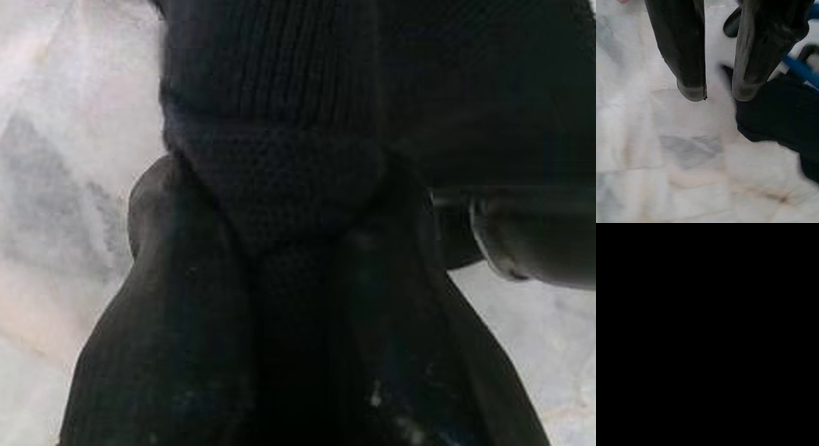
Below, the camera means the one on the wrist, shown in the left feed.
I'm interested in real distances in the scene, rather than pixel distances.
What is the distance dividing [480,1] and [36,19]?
2.580ft

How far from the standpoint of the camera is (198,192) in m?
0.07

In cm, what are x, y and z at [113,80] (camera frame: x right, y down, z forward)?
(-21.1, -16.5, 77.1)

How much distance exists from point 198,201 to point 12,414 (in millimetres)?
825

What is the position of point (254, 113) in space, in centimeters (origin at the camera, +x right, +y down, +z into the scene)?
(-0.4, -1.1, 6.9)

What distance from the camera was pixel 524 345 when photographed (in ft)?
2.35

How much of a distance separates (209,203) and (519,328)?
0.69 metres

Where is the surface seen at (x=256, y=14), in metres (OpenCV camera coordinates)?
(-0.004, -0.021, 0.068)

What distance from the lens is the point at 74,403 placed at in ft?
0.21

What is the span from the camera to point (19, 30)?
0.78 m

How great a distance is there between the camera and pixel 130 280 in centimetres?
7.0

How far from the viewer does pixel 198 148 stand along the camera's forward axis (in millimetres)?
72

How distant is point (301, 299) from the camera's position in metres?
0.07

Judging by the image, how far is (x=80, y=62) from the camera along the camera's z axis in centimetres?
77.5

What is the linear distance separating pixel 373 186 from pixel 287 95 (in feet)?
0.04

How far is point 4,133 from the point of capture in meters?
0.79

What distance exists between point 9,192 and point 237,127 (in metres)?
0.80
